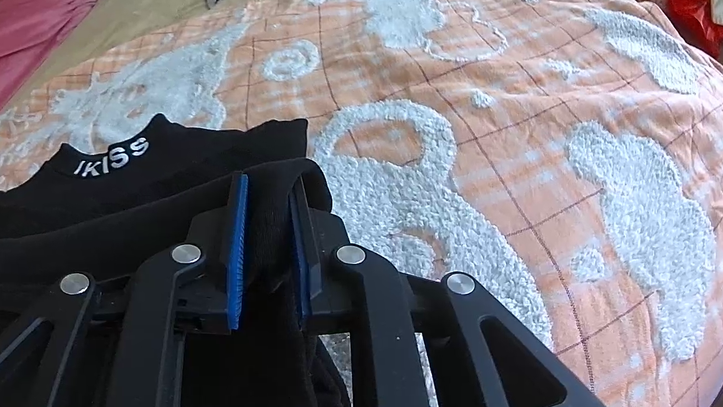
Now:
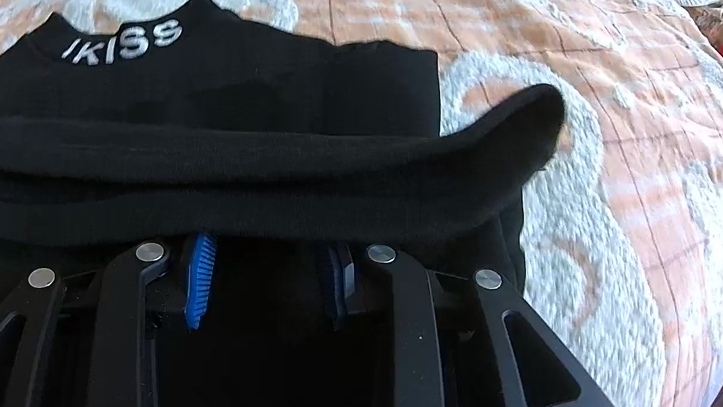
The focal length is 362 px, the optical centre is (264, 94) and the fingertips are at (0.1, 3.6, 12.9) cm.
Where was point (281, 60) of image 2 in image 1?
[207, 151]
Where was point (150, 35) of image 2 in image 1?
[128, 150]
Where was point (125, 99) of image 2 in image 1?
[117, 195]
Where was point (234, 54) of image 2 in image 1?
[179, 153]
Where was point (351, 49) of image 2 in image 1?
[250, 133]
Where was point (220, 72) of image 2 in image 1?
[171, 166]
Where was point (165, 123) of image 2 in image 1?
[140, 204]
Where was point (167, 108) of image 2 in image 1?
[140, 196]
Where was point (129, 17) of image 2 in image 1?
[115, 138]
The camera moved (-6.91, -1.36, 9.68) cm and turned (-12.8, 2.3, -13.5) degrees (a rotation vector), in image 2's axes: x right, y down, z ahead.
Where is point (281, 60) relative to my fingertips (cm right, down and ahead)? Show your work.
In image 1: (207, 151)
Lens distortion: small
With the camera's turn undone = (207, 151) rotated by (12.8, -2.3, 13.5) degrees = (190, 54)
Shift in x = 190 − 281 = -91 px
Pixels from centre = 190 − 264 = -74 px
Depth = (focal length × move right − pixels from centre × move ahead) ÷ shift = (362 × (-6.91) − (-74) × 9.68) ÷ (-91) = (-2501.42 − (-716.32)) ÷ (-91) = -1785.1 ÷ (-91) = 19.6 cm
Right of the camera = (x − centre x) × depth ÷ focal length = (281 − 264) × 19.6 ÷ 362 = 0.9 cm
Down from the camera = (y − centre y) × depth ÷ focal length = (60 − 94) × 19.6 ÷ 362 = -1.8 cm
Offset = (right, down, depth) − fingertips = (0.9, -1.8, 19.6) − (0.1, 3.6, 12.9) = (0.8, -5.4, 6.7) cm
Is that point where the fingertips would close? no
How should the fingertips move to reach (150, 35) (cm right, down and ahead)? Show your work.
In image 1: (128, 150)
Lens distortion: too large to triangulate
Estimated depth ≈ 22.5 cm
Right of the camera ≈ -7.4 cm
Down from the camera ≈ -3.8 cm
Offset = (right, down, depth) − fingertips = (-7.4, -3.8, 22.5) − (0.1, 3.6, 12.9) = (-7.5, -7.4, 9.6) cm
Is that point where the fingertips would close? no
